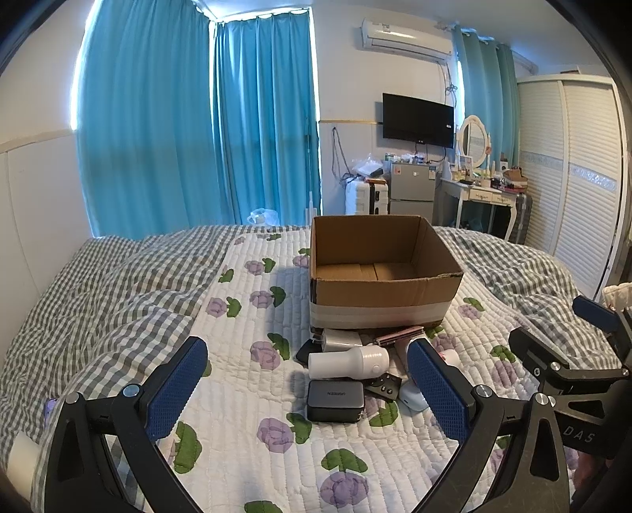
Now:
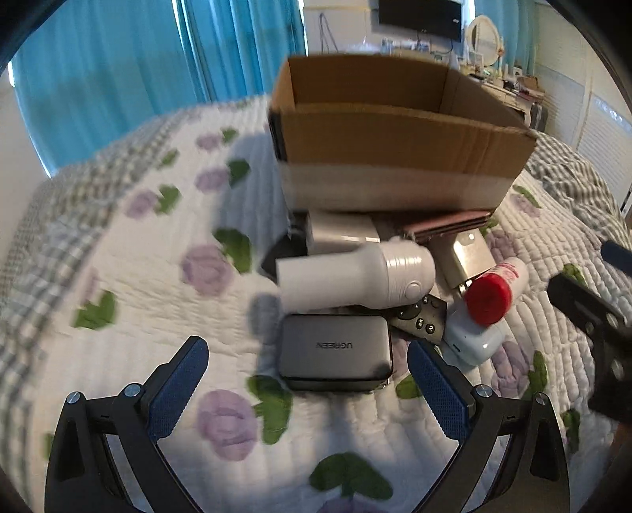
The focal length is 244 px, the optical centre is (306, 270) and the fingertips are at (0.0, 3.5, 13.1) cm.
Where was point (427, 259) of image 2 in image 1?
[384, 354]
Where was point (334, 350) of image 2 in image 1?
[336, 396]
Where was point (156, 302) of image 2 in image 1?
[235, 368]
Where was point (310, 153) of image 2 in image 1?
[328, 300]
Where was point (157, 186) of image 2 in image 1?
[224, 297]
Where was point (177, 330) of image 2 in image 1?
[247, 385]
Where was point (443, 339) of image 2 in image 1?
[398, 397]
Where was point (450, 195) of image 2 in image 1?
[405, 318]
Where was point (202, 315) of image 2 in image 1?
[262, 379]
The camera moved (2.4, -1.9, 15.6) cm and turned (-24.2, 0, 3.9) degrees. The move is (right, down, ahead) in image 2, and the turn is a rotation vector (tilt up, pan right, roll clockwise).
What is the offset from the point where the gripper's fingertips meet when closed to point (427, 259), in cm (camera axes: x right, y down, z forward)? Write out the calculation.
Same point in image 1: (384, 354)
Lens distortion: small
Without the rotation = (384, 354) rotated by (24.2, 0, -3.9) degrees = (382, 243)
Disparity in x = 382 - 427 = -45 px
Pixels from centre = 382 - 306 = 76 px
Depth = (focal length × move right - pixels from centre × move ahead) / disparity = (244 × 2.4 - 76 × 15.6) / (-45) = (585.6 - 1185.6) / (-45) = -600 / (-45) = 13.3 cm
Right of the camera ≈ 7.2 cm
Down from the camera ≈ -0.7 cm
From the fingertips = (right, down, depth) - fingertips = (7.2, -0.7, 13.3) - (0.0, 3.5, 13.1) = (7.2, -4.2, 0.2) cm
Is that point where the fingertips would close? no
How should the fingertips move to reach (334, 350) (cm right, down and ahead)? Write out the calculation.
Same point in image 1: (336, 396)
Lens distortion: too large to triangulate
Estimated depth ≈ 12.9 cm
Right of the camera ≈ 1.6 cm
Down from the camera ≈ 4.4 cm
From the fingertips = (right, down, depth) - fingertips = (1.6, 4.4, 12.9) - (0.0, 3.5, 13.1) = (1.6, 0.9, -0.2) cm
Is that point where the fingertips would close? yes
